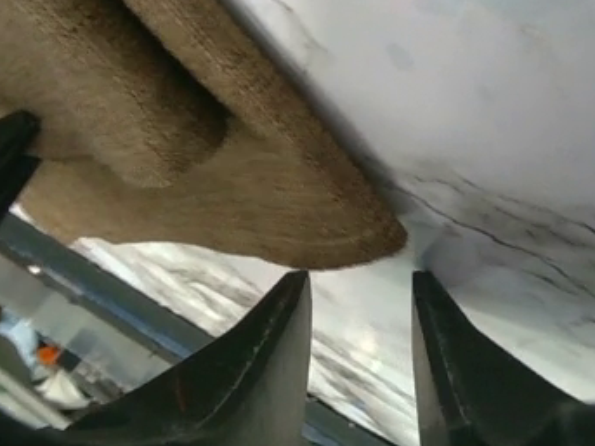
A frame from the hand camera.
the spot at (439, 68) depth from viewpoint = 9.2 centimeters
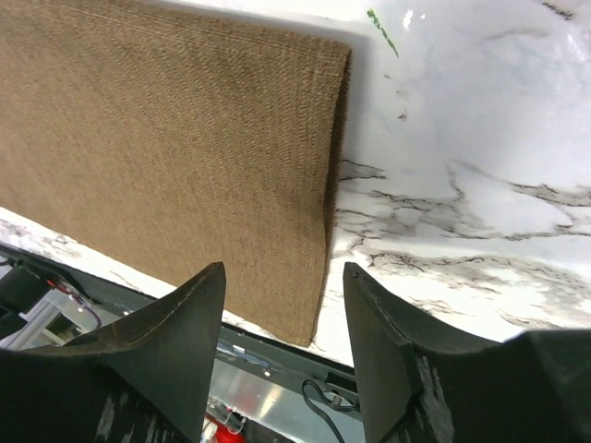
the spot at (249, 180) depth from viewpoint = 16.0 centimeters
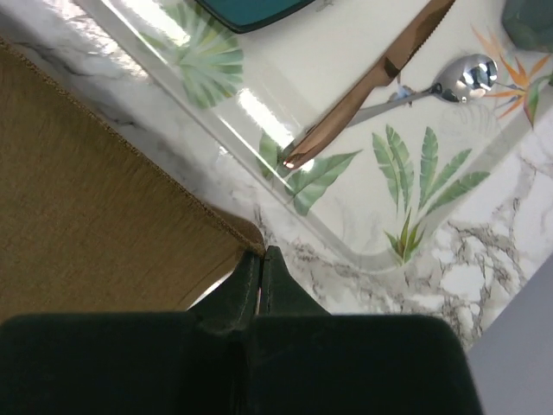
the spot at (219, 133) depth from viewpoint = 25.1 centimeters
